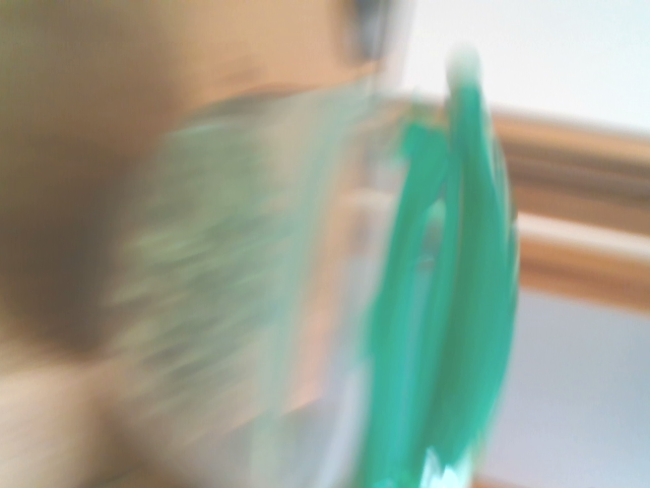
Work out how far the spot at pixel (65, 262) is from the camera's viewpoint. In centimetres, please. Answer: The camera is separated from the spot at pixel (65, 262) by 20.4 centimetres.
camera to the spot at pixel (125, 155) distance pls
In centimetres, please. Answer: Seen from the camera, the spot at pixel (125, 155) lies at a depth of 22.5 centimetres.
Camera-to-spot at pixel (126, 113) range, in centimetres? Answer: In this image, the depth of the spot at pixel (126, 113) is roughly 22.3 centimetres.
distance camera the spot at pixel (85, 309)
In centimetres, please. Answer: The z-distance from the camera to the spot at pixel (85, 309) is 21.5 centimetres.
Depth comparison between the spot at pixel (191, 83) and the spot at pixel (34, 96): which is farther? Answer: From the camera's viewpoint, the farther of the spot at pixel (191, 83) and the spot at pixel (34, 96) is the spot at pixel (191, 83).
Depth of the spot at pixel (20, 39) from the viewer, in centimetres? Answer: The spot at pixel (20, 39) lies at roughly 17.5 centimetres from the camera.
